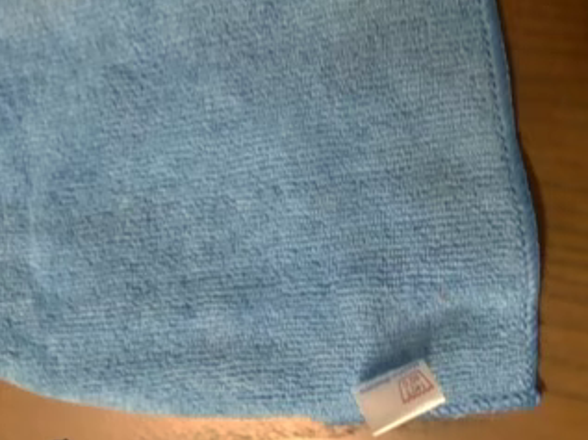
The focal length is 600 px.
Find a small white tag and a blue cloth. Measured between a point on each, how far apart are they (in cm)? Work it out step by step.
Small white tag: at (399, 394), depth: about 17.7 cm
Blue cloth: at (128, 169), depth: about 18.6 cm
Difference in the image plane: about 10.6 cm
Depth difference = 18.6 - 17.7 = 0.9 cm
Straight-line distance = sqrt(difference in the image plane^2 + depth difference^2) = sqrt(10.6^2 + 0.9^2) = 10.6 cm
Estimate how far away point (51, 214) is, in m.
0.197
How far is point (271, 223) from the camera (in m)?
0.179
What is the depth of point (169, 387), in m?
0.202
